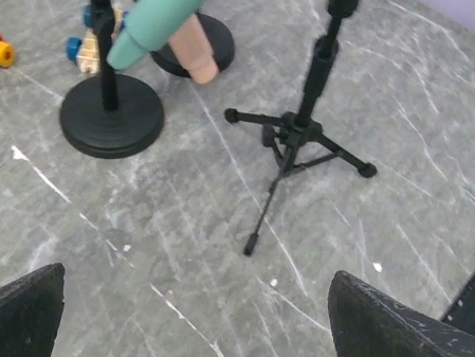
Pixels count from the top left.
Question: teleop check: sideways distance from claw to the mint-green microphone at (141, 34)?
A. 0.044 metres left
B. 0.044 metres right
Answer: A. 0.044 metres left

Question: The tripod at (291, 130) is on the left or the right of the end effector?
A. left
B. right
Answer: B. right

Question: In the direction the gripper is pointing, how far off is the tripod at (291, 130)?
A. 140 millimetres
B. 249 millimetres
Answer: B. 249 millimetres

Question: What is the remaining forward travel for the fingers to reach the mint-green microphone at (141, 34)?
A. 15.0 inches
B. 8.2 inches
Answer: B. 8.2 inches

